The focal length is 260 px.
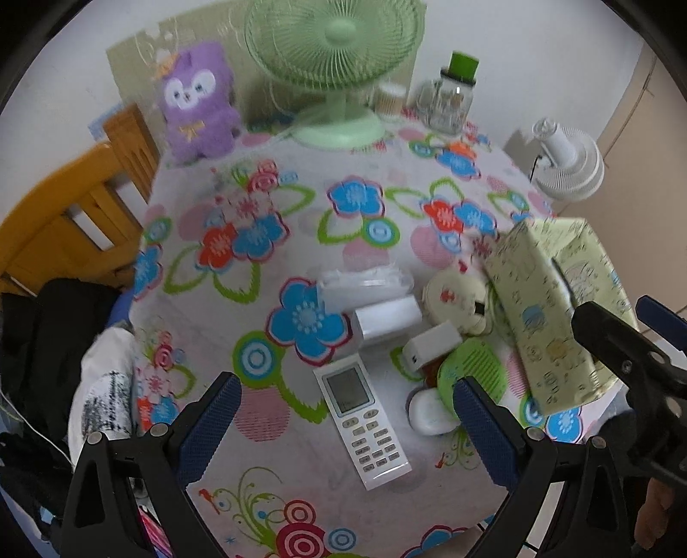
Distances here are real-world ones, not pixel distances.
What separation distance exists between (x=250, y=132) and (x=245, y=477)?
545mm

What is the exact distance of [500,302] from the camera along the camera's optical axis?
290 millimetres

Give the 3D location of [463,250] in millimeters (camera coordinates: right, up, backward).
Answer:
(154, 64, -316)

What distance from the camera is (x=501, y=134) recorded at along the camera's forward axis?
63.3 cm

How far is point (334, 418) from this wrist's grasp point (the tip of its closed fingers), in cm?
10.7

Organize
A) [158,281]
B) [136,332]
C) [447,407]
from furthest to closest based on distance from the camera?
[158,281]
[136,332]
[447,407]

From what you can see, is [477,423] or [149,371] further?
[149,371]

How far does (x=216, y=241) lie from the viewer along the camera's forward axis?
30.0 cm

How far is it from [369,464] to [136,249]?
2.373ft

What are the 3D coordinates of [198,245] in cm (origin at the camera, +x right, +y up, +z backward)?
(-19.1, 7.0, -29.7)

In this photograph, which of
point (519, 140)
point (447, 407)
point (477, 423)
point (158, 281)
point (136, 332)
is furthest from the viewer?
point (519, 140)

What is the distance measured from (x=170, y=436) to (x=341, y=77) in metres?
0.378

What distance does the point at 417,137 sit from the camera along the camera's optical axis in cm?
42.7

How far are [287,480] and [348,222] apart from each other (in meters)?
0.297

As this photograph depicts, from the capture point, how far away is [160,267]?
11.05 inches

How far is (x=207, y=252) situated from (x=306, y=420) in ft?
0.752

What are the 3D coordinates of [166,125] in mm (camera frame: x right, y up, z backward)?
(-307, 299, -297)

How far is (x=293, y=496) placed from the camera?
0.192 metres

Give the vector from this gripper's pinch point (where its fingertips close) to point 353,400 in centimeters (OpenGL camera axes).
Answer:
(0.6, -5.3, -8.8)

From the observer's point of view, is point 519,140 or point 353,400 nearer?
point 353,400

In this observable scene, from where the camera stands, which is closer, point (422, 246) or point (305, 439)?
point (305, 439)

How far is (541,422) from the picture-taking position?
0.226 metres

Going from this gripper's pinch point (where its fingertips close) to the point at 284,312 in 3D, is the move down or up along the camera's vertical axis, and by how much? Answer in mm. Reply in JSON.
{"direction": "up", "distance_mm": 22}

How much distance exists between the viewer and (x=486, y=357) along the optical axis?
24.6cm

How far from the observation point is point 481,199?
0.364m

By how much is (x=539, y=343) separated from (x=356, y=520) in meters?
0.257

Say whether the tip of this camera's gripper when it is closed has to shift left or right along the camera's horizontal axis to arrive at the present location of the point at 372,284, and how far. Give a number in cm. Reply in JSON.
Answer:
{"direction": "right", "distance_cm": 2.4}
